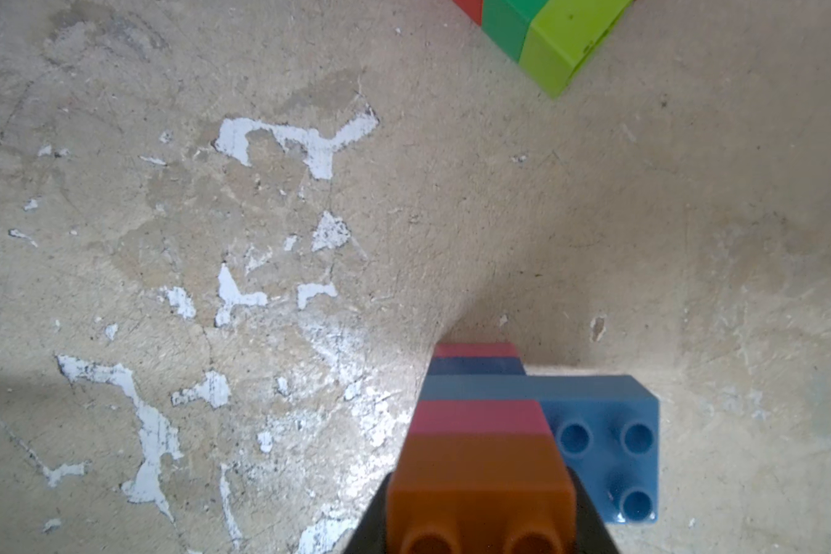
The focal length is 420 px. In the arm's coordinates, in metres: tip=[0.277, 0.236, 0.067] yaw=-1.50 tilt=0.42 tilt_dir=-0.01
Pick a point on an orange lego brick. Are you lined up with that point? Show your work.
Orange lego brick: pixel (482, 491)
Spot straight below the gripper: (475, 494)
Error right in the picture ≈ 0.000 m
Error up in the picture ≈ 0.015 m
Picture right, in the arm's axes = (cos(yaw), sin(yaw)) = (cos(-1.50), sin(-1.50)) = (0.071, -0.997)
Picture up, in the arm's axes = (-sin(yaw), cos(yaw)) = (0.997, 0.071)
Move = error right × picture right + error up × picture up = 0.000 × (0.071, -0.997) + 0.015 × (0.997, 0.071) = (0.015, 0.001) m
New position = tip + move = (0.277, 0.236) + (0.015, 0.001) = (0.292, 0.237) m
Length of the move = √(0.015² + 0.001²) = 0.015 m
Lined up (within 0.02 m)? 0.015 < 0.02, so yes
